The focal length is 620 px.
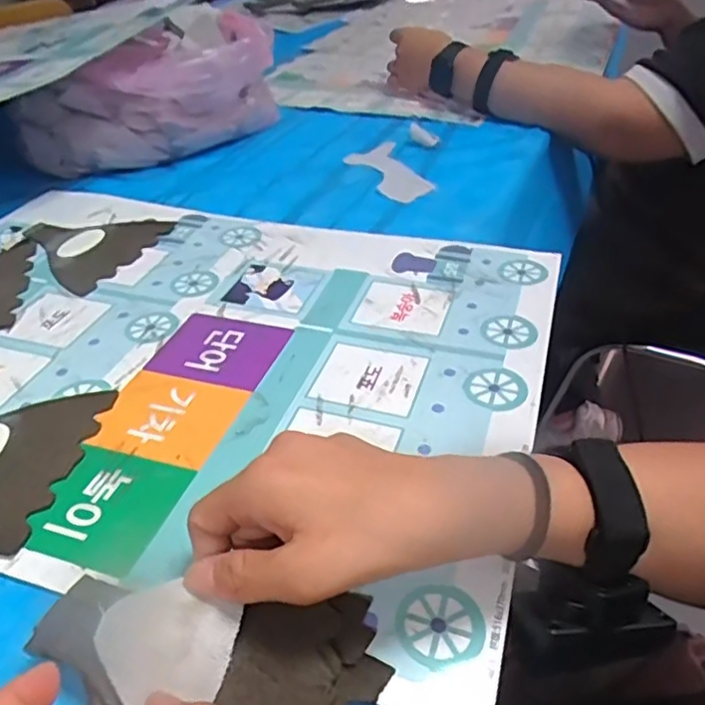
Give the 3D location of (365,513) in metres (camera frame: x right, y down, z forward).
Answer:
(0.005, 0.065, 0.253)

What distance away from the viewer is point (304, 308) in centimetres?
48.9

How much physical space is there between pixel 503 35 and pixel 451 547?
988 millimetres

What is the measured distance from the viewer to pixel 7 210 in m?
0.647

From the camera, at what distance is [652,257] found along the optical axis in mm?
806

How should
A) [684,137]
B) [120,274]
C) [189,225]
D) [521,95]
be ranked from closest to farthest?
[120,274], [189,225], [684,137], [521,95]

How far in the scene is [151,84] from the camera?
67.5 centimetres

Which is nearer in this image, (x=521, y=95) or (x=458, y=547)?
(x=458, y=547)

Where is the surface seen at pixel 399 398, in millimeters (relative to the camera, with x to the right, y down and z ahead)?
(31, 30, 403)

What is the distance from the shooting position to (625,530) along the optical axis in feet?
0.869

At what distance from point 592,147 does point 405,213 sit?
303 millimetres

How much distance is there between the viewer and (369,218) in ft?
2.007

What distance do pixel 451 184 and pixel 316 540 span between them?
18.93 inches

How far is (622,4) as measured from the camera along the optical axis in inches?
33.39

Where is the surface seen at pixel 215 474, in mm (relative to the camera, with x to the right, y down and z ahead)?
(-78, 70, 354)

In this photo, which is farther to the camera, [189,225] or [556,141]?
[556,141]

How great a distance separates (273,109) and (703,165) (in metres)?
0.533

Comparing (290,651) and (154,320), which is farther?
(154,320)

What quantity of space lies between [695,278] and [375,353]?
589mm

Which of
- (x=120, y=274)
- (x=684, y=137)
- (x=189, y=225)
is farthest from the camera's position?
(x=684, y=137)

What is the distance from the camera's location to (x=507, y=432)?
1.228 feet

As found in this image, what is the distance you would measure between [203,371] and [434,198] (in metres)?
0.314

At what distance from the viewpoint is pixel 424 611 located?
29.2cm
